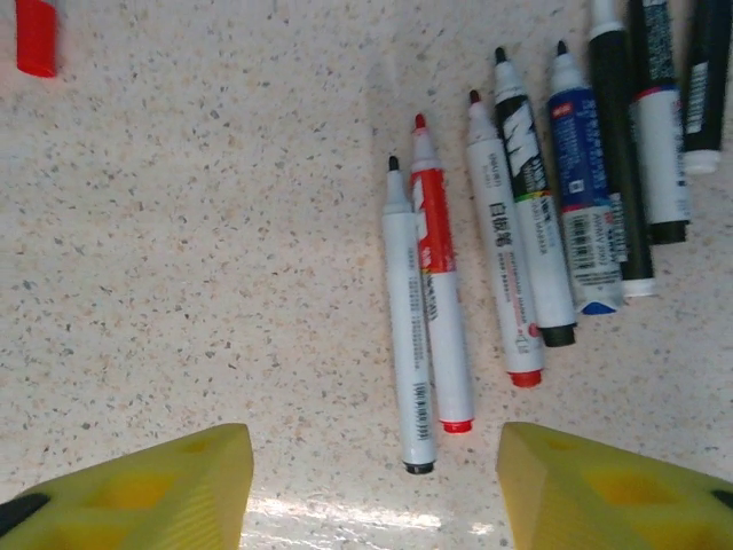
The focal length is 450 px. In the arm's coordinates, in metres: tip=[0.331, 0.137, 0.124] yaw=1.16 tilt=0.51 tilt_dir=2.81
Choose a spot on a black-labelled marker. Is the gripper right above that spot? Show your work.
Black-labelled marker: at (612, 73)
Where the gripper would land: (384, 366)
Gap right in the picture: about 0.100 m
Gap up in the picture: about 0.126 m
Picture right, in the arm's axes = (cos(yaw), sin(yaw)) = (cos(1.16), sin(1.16)) = (0.399, 0.917)
Picture up, in the arm's axes = (-sin(yaw), cos(yaw)) = (-0.917, 0.399)
Move = gap right * picture right + gap up * picture up = 0.100 * (0.399, 0.917) + 0.126 * (-0.917, 0.399) = (-0.076, 0.142) m
Target = tip + move = (0.331, 0.137) + (-0.076, 0.142) = (0.255, 0.279) m
Distance to move = sqrt((-0.076)^2 + 0.142^2) = 0.161 m
Lined up (within 0.02 m)? 0.161 >= 0.02, so no
